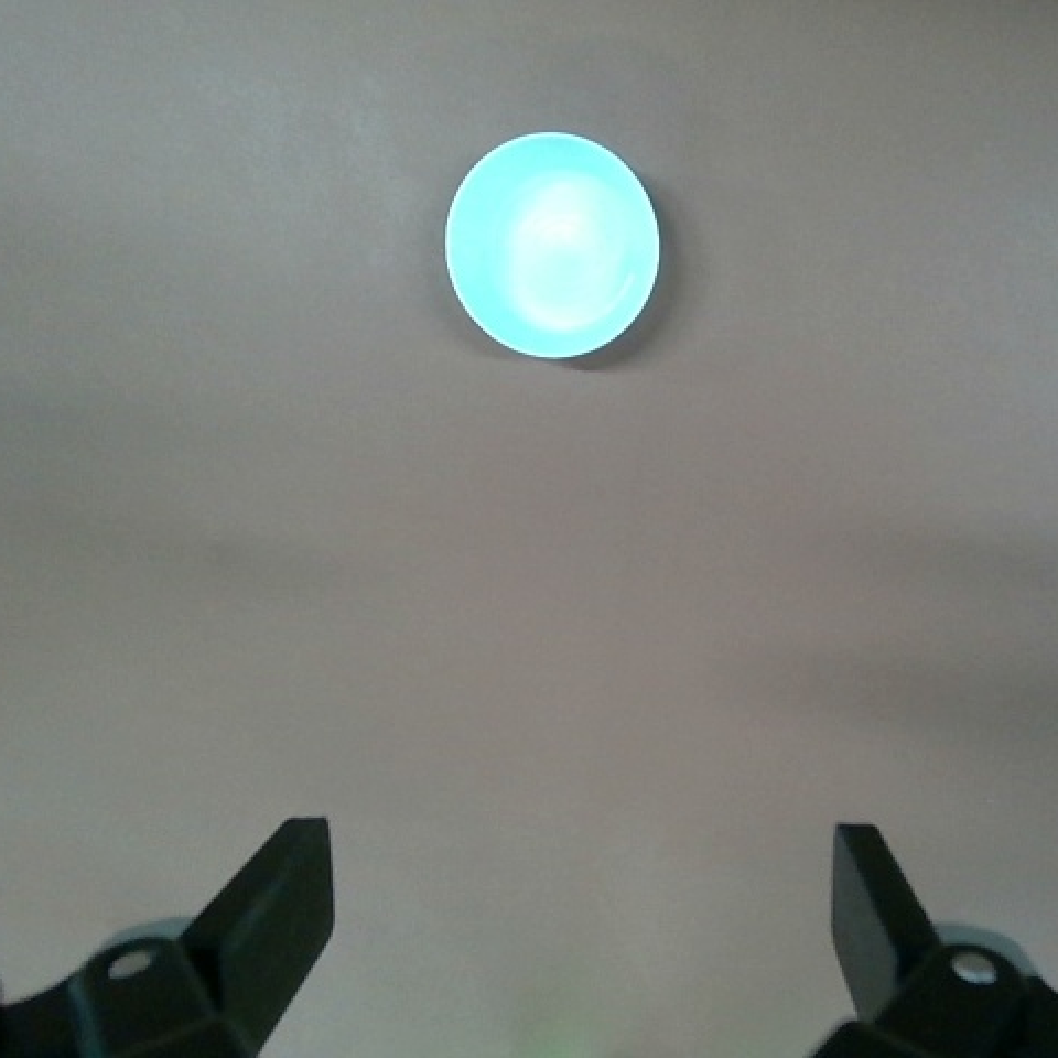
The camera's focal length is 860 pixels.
the blue bowl at (549, 225) real width ... 12.0 cm
